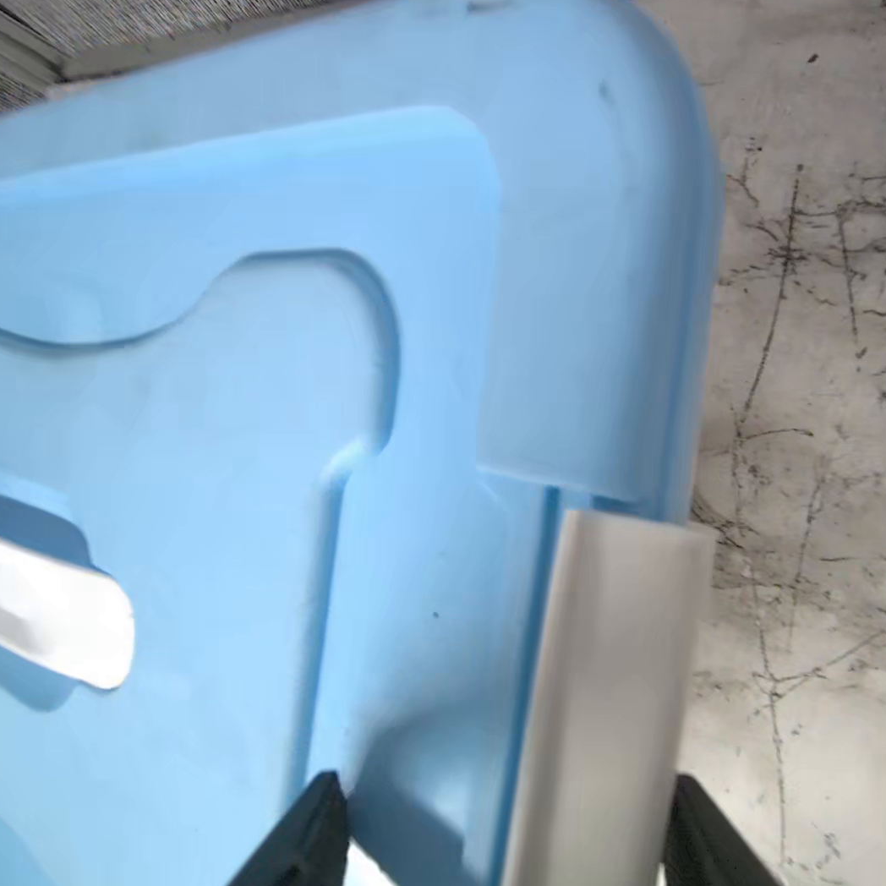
How far left or right of the fingertips is the blue lid in mm?
43 mm to the left
How much further along its pointing direction must the tool tip go to reach the level of the blue lid in mm?
~51 mm
